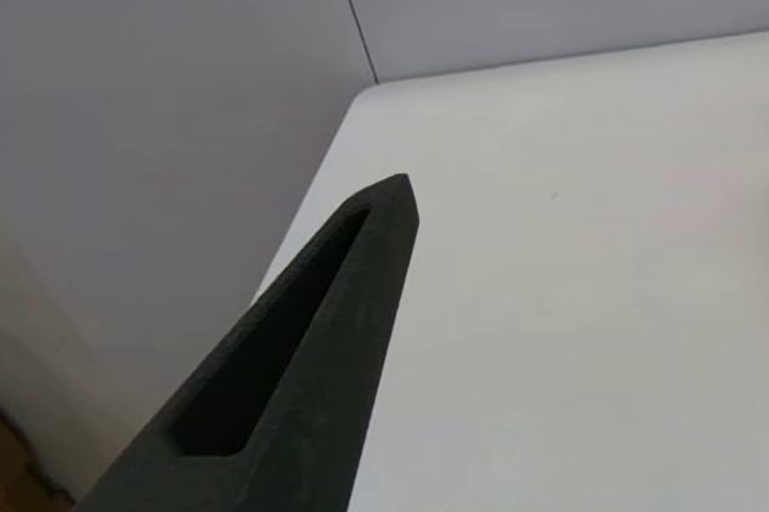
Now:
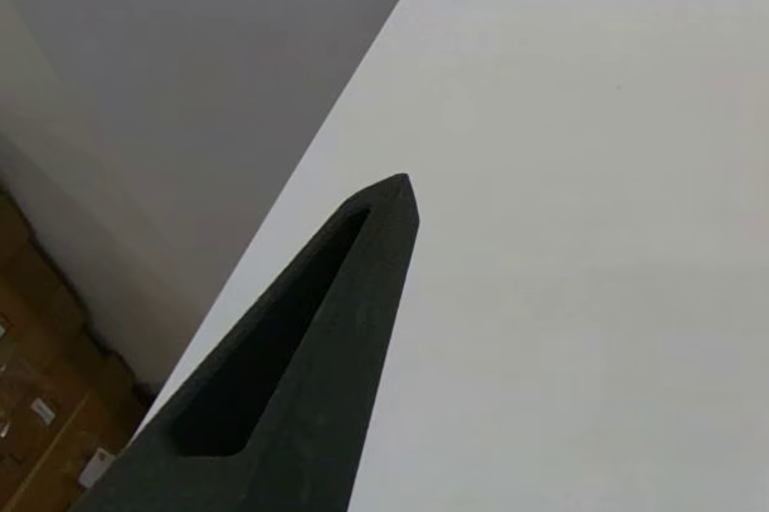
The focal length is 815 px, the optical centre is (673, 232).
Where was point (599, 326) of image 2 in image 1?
[554, 428]
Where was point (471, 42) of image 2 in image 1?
[413, 162]
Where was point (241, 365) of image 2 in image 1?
on the gripper
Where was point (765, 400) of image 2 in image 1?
[711, 483]
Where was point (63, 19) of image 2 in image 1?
[5, 166]
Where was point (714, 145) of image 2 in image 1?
[647, 244]
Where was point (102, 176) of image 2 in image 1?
[47, 313]
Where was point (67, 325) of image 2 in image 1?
[12, 467]
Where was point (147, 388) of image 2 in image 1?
out of view
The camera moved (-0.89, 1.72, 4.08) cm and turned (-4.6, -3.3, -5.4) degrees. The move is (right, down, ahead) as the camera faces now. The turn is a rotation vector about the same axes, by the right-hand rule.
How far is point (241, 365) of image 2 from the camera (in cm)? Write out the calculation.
Same point in image 1: it moves with the camera, so can't triangulate
Depth ≈ 8.3 cm
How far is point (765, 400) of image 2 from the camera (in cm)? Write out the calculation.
Same point in image 1: (711, 483)
Lens distortion: small
Corrected for the turn = (711, 483) rotated by (4.6, 3.3, 5.4) degrees = (736, 418)
Disparity in x = 736 − 765 = -29 px
Pixels from centre = 736 − 673 = 63 px
Depth = (focal length × move right − pixels from centre × move ahead) / disparity = (815 × (-0.89) − 63 × 4.08) / (-29) = (-725.35 − 257.04) / (-29) = -982.39 / (-29) = 33.9 cm
